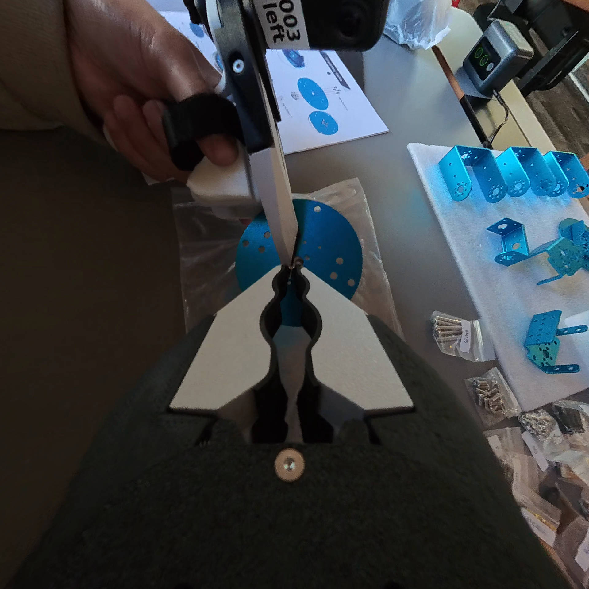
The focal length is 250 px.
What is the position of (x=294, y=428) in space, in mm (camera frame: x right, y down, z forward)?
(0, 92, 171)

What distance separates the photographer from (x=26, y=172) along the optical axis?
179 mm

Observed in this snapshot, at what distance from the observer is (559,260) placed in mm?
265

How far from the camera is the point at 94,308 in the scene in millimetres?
163

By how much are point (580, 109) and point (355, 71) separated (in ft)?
13.189

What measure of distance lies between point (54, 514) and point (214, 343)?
0.144 metres

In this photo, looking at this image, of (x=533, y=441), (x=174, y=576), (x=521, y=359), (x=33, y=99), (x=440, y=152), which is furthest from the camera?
(x=440, y=152)

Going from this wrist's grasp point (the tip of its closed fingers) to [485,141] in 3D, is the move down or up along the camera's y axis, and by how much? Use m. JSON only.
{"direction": "up", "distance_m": 0.213}

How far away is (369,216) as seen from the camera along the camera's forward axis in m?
0.245

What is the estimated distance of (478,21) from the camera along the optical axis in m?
1.429

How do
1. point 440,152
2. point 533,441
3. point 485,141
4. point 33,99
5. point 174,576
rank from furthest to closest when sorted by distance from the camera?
point 485,141, point 440,152, point 533,441, point 33,99, point 174,576

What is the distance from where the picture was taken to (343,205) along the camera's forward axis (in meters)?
0.236

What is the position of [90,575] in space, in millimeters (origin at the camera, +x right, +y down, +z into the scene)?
(-31, 42, 37)

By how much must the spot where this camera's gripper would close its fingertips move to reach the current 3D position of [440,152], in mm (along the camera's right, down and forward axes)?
(189, -168, 166)

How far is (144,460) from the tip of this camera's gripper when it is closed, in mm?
115

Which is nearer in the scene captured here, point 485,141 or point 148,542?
point 148,542

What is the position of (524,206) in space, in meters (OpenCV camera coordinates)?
(0.303, -0.116, 0.326)

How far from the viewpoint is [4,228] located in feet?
0.540

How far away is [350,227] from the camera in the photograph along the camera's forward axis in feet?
0.494

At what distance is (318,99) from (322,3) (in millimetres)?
157

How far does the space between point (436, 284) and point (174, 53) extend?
264mm

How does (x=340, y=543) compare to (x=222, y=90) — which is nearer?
(x=340, y=543)

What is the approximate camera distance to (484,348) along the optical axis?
224 millimetres

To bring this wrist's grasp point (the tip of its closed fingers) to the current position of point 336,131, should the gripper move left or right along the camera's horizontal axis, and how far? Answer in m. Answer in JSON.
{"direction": "right", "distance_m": 0.049}

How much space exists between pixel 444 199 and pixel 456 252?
68 mm

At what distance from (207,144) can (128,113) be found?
6.5 centimetres
